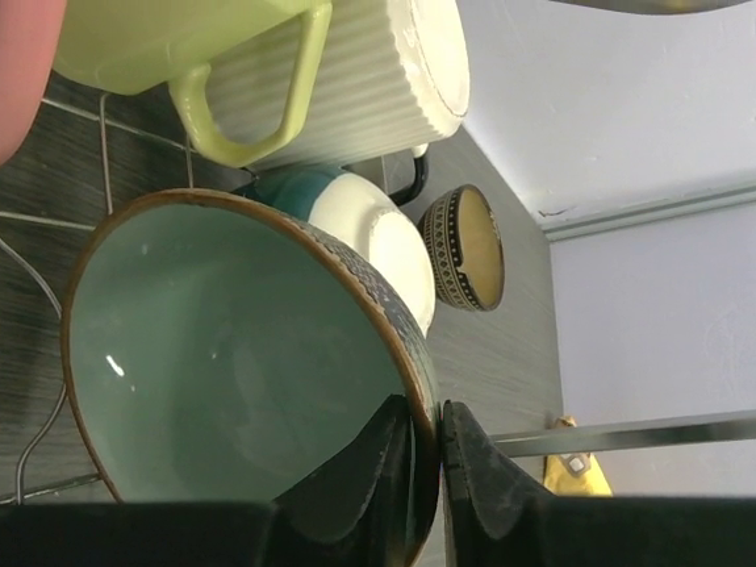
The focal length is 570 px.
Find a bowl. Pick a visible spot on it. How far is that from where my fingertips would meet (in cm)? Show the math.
Where the fingertips would meet: at (422, 387), depth ≈ 14.9 cm
Bowl: at (458, 224), depth ≈ 45.4 cm
Forward = object depth - fingertip depth = 45.4 - 14.9 = 30.5 cm
Right of the fingertips ≈ 2.3 cm
Down from the fingertips ≈ -9.4 cm
Straight-line distance = √(forward² + right² + down²) = √(30.5² + 2.3² + (-9.4)²) = 32.0 cm
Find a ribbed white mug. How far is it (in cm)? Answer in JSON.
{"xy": [392, 91], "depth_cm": 21.3}
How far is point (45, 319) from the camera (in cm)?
21.4
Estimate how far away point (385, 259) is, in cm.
23.2
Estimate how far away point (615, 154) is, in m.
0.833
